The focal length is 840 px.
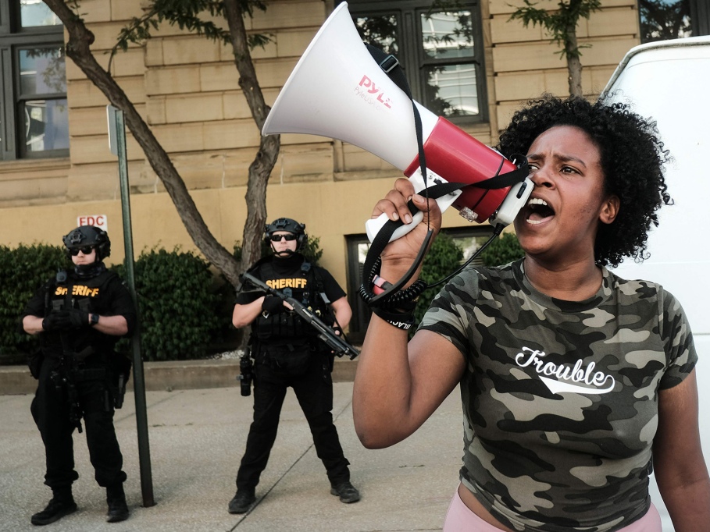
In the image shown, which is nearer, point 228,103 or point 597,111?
point 597,111

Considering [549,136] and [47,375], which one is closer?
[549,136]

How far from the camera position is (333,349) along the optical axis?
528 centimetres

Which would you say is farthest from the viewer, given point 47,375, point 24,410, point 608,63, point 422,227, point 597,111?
point 608,63

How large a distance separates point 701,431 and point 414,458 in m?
3.85

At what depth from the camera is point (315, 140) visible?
452 inches

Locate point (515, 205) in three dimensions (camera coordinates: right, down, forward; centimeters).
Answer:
(35, -13, 185)

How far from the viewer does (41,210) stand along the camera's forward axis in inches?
462

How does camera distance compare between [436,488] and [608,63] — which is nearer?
[436,488]

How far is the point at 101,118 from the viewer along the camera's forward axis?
12.1 m

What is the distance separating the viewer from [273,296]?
5282mm

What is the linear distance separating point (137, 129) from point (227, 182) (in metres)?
1.80

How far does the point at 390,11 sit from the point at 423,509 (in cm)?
869

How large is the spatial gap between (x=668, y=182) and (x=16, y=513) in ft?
15.0

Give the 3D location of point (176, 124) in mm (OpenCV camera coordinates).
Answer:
(-2474, -1970, 11663)

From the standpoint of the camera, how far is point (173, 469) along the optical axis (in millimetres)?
6262

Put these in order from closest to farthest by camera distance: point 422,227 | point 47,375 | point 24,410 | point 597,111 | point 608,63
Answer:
point 422,227 → point 597,111 → point 47,375 → point 24,410 → point 608,63

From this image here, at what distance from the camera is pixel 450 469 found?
19.0 feet

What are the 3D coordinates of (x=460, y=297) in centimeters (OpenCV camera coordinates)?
(25, 7, 198)

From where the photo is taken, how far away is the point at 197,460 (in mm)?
6496

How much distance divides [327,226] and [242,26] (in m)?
2.85

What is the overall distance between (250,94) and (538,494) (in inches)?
341

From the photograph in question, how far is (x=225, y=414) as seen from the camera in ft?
26.5
